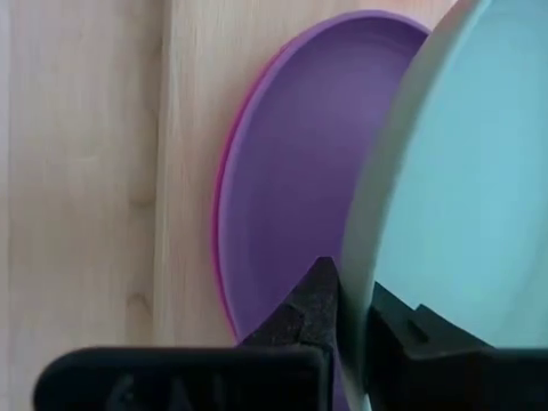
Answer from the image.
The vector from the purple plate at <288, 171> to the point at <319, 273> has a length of eight centimetres.
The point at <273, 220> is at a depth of sixteen centimetres.
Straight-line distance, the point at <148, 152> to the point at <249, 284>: nine centimetres.
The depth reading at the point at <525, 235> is sixteen centimetres.
